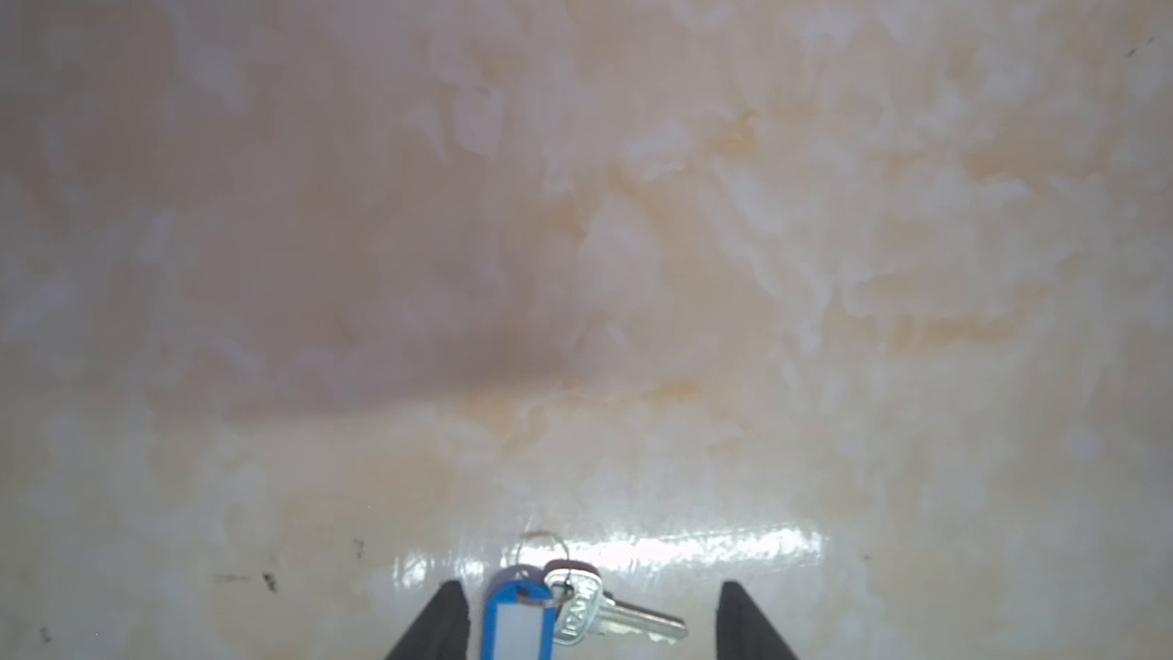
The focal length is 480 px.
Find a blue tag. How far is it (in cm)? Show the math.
Location: (518, 627)
Edges: (481, 649), (550, 656)
Size in pixels = √((550 − 481)² + (656 − 649)²) = 69 px
Physical size ≈ 2.2 cm
Depth = focal length × physical size ÷ size in pixels = 480 × 2.2 ÷ 69 = 15.3 cm
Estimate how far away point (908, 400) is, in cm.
16.0
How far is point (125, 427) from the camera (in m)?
0.127
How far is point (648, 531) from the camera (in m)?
0.153
